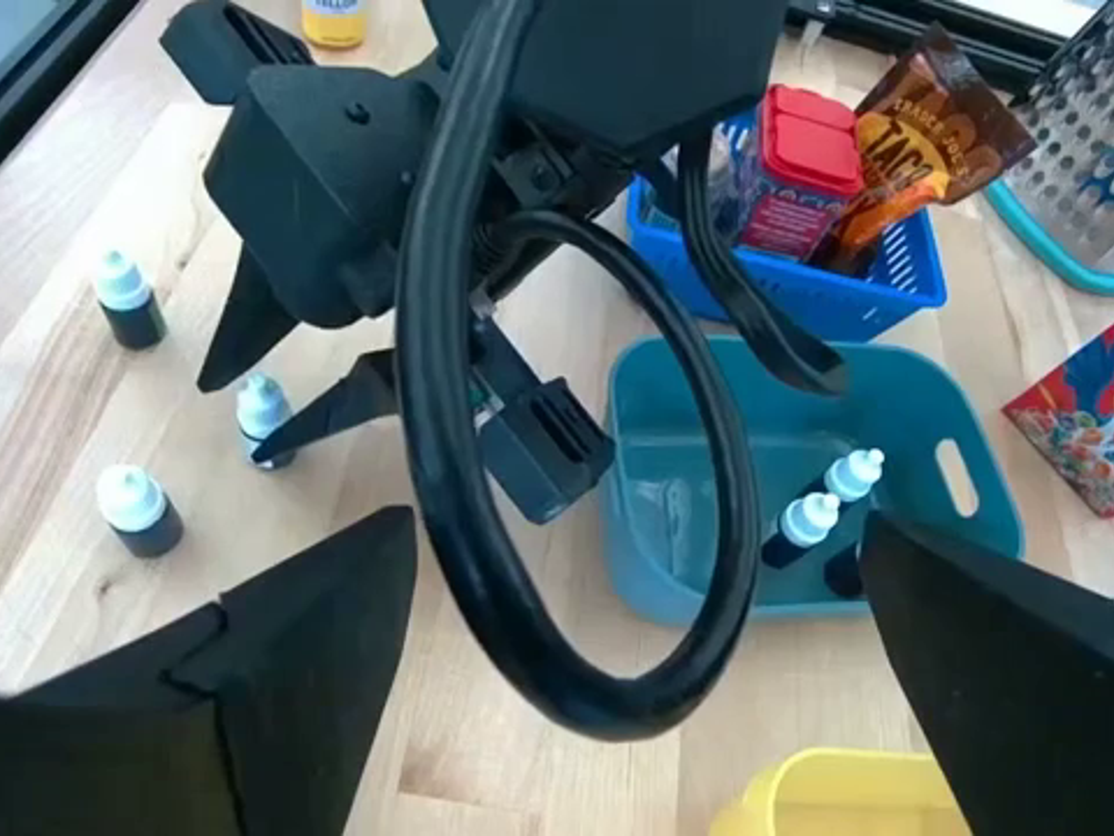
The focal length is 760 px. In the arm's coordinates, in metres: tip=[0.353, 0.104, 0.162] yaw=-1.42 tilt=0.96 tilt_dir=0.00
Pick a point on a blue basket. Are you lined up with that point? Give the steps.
Blue basket: pixel (845, 310)
Going straight down, the gripper lands at: (500, 754)
Error right in the image ≈ 0.148 m
Error up in the image ≈ 0.192 m
Image right, in the arm's axes = (cos(yaw), sin(yaw)) = (cos(-1.42), sin(-1.42)) = (0.150, -0.989)
Image up, in the arm's axes = (-sin(yaw), cos(yaw)) = (0.989, 0.150)
Move = error right × image right + error up × image up = 0.148 × (0.150, -0.989) + 0.192 × (0.989, 0.150) = (0.212, -0.118) m
Target = tip + move = (0.353, 0.104) + (0.212, -0.118) = (0.565, -0.014) m
Distance to move = √(0.212² + (-0.118)²) = 0.243 m
Lined up (within 0.02 m)? 0.243 ≥ 0.02, so no
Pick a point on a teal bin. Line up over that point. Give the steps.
Teal bin: pixel (901, 409)
Going straight down, the gripper lands at: (500, 754)
Error right in the image ≈ 0.162 m
Error up in the image ≈ 0.137 m
Image right, in the arm's axes = (cos(yaw), sin(yaw)) = (cos(-1.42), sin(-1.42)) = (0.150, -0.989)
Image up, in the arm's axes = (-sin(yaw), cos(yaw)) = (0.989, 0.150)
Move = error right × image right + error up × image up = 0.162 × (0.150, -0.989) + 0.137 × (0.989, 0.150) = (0.160, -0.140) m
Target = tip + move = (0.353, 0.104) + (0.160, -0.140) = (0.513, -0.036) m
Distance to move = √(0.160² + (-0.140)²) = 0.213 m
Already lined up (within 0.02 m)? 0.213 ≥ 0.02, so no
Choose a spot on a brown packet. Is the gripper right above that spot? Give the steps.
Brown packet: pixel (943, 138)
Going straight down, the gripper lands at: (500, 754)
Error right in the image ≈ 0.175 m
Error up in the image ≈ 0.247 m
Image right, in the arm's axes = (cos(yaw), sin(yaw)) = (cos(-1.42), sin(-1.42)) = (0.150, -0.989)
Image up, in the arm's axes = (-sin(yaw), cos(yaw)) = (0.989, 0.150)
Move = error right × image right + error up × image up = 0.175 × (0.150, -0.989) + 0.247 × (0.989, 0.150) = (0.271, -0.136) m
Target = tip + move = (0.353, 0.104) + (0.271, -0.136) = (0.624, -0.032) m
Distance to move = √(0.271² + (-0.136)²) = 0.303 m
Lined up (within 0.02 m)? 0.303 ≥ 0.02, so no
